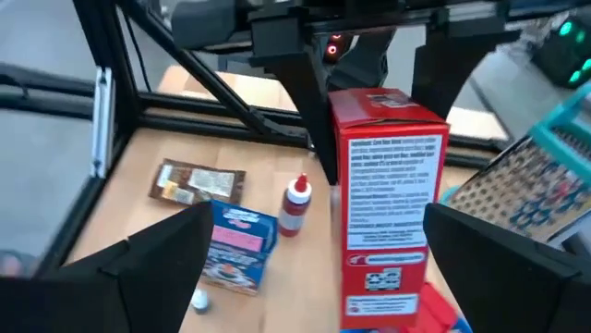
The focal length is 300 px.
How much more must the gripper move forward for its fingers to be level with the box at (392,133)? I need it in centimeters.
2.0 centimeters
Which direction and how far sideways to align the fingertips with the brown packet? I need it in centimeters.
Left by 16.3 centimeters
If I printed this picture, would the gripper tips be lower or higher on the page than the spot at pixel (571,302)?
Higher
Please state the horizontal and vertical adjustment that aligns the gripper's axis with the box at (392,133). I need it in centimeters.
Right by 2.9 centimeters and up by 2.6 centimeters
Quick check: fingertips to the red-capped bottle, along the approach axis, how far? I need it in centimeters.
22.5 centimeters
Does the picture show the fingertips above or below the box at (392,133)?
Below
